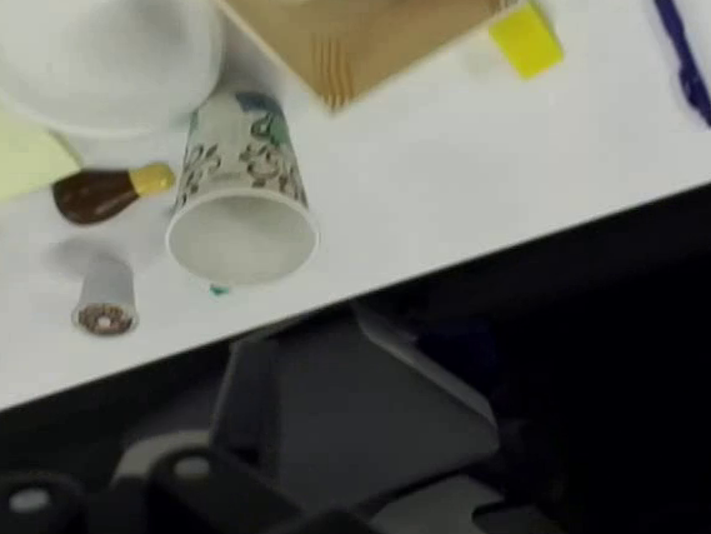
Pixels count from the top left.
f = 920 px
Q1. How much distance separates the camera from the spot at pixel (314,322) (centimetres)? Just the number.
A1. 124.6

Q2. What is the distance between the camera and the spot at pixel (15,440) (centimetres)? Just the number.
A2. 208.7

Q3. Check if the spot at pixel (320,153) is closer to camera than the spot at pixel (206,487). Write 1 for yes and 0 for no.
A3. 0

